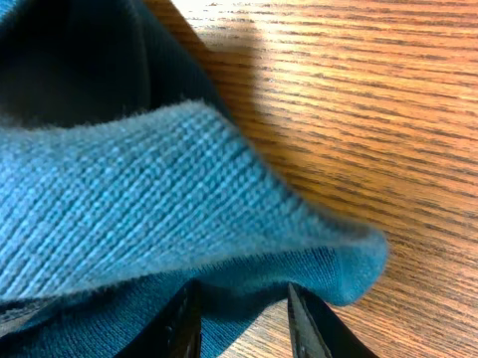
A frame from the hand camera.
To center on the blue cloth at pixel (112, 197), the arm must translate left.
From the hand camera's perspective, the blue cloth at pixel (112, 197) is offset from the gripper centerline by 41 mm up.
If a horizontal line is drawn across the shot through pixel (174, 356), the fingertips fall above it.
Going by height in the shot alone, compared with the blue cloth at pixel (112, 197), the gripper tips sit lower.
